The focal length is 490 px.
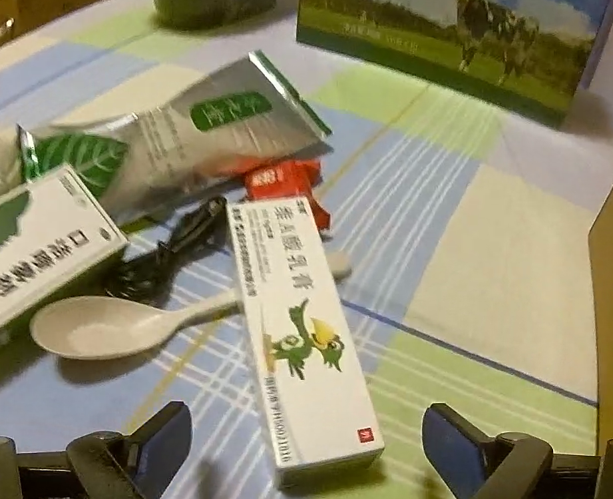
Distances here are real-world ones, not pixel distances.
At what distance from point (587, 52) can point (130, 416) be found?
0.426 m

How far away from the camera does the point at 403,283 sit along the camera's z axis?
25.4cm

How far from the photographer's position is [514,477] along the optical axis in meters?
0.074

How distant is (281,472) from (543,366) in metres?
0.144

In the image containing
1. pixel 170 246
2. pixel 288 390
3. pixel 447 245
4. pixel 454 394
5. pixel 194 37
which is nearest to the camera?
pixel 288 390

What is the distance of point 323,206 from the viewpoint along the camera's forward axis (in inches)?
11.51

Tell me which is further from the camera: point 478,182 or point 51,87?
point 51,87

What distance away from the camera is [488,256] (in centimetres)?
27.6

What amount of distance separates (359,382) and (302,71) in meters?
0.329

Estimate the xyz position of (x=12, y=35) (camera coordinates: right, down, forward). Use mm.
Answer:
(-683, -517, 946)

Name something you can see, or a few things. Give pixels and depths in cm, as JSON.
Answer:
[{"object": "long white ointment box", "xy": [308, 338], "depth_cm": 18.5}]

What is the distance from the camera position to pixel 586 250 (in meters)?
0.292

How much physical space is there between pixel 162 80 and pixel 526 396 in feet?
1.185

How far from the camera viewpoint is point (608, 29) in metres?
1.046

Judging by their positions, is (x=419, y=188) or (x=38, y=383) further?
(x=419, y=188)

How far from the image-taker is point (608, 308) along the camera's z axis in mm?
232

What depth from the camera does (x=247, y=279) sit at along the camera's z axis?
0.662 ft

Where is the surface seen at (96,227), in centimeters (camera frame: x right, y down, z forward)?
(-9.8, -1.1, 21.8)
